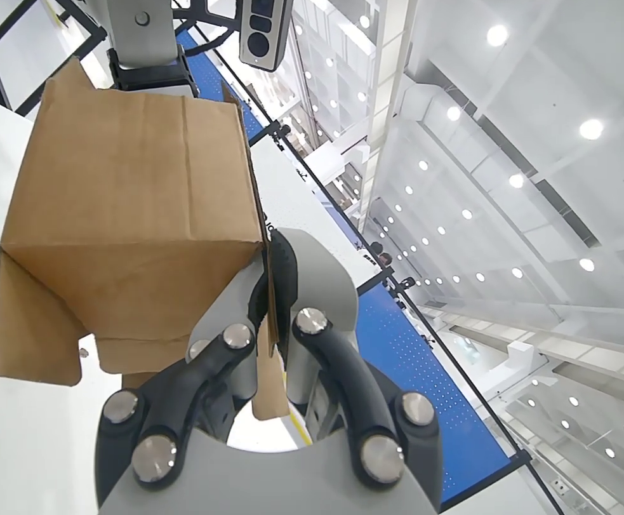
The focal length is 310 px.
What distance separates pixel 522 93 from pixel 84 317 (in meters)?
4.465

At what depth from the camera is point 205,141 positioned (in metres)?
0.130

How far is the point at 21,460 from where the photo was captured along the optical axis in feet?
0.709

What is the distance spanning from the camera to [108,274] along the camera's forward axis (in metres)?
0.108

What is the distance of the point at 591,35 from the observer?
2.472m

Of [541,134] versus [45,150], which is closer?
[45,150]

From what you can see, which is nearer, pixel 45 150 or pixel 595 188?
pixel 45 150

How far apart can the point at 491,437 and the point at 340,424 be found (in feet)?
8.109

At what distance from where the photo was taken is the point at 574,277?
14.734 ft

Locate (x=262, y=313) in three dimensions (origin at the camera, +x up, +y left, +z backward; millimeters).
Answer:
(-20, 18, -104)

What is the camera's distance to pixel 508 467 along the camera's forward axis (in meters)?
2.000

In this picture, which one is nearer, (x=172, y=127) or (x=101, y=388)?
(x=172, y=127)

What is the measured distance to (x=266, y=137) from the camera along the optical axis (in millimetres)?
1996

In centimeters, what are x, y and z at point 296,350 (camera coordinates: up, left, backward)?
(-2.5, 0.5, -8.3)

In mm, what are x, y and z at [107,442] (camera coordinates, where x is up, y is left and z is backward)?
(-38, 41, -59)

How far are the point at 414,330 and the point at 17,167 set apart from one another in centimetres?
200.9

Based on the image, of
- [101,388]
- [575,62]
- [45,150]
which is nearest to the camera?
[45,150]

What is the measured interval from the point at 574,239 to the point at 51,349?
526.7cm

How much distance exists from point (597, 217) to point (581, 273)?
1.014m

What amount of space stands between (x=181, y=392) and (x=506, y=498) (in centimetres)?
286.8

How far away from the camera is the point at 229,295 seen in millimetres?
97

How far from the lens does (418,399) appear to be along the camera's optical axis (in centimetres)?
7.2

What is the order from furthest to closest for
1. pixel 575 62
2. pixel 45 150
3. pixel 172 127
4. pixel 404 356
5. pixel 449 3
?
pixel 449 3 > pixel 575 62 > pixel 404 356 > pixel 172 127 > pixel 45 150
